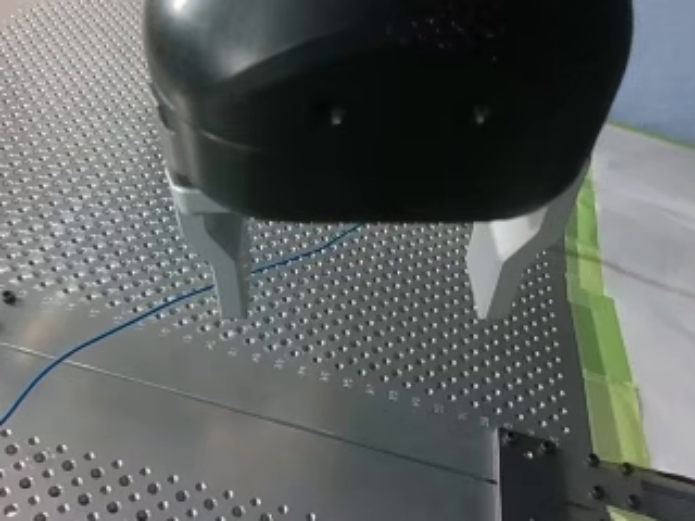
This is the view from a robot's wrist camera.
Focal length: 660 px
As for pixel (x=313, y=472) and pixel (x=639, y=426), the farther away is pixel (x=639, y=426).
The distance from the camera to pixel (x=35, y=404) comes out to 465 millimetres.
Measured from the camera, pixel (x=337, y=333) is 589 millimetres away.
Pixel (x=637, y=79) sits 1202 millimetres from the camera.
Looking through the camera, pixel (x=663, y=289) is about 766 millimetres away.
From pixel (x=557, y=268) to pixel (x=639, y=426) it is 201 millimetres.
